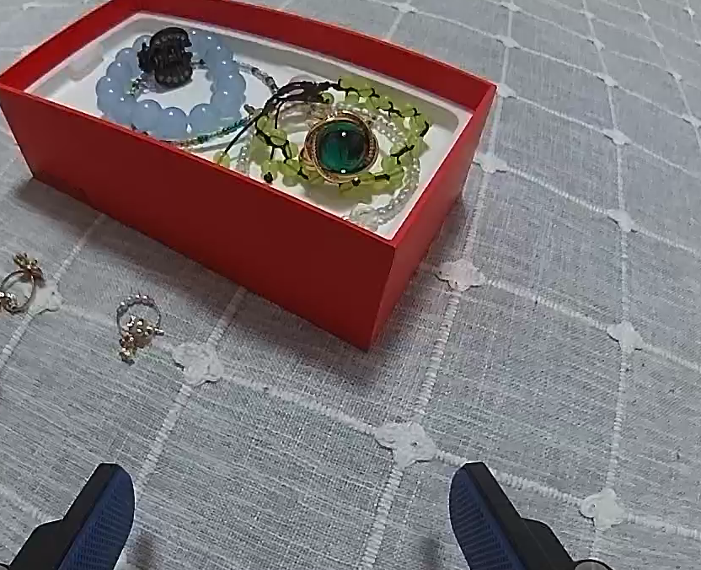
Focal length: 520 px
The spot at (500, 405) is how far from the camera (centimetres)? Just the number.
16.3

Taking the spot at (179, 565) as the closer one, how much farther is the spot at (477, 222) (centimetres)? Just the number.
8.6

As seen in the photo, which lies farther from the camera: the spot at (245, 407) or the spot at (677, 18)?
spot at (677, 18)

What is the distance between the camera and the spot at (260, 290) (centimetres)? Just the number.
17.8

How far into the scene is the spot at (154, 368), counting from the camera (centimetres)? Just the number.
16.0

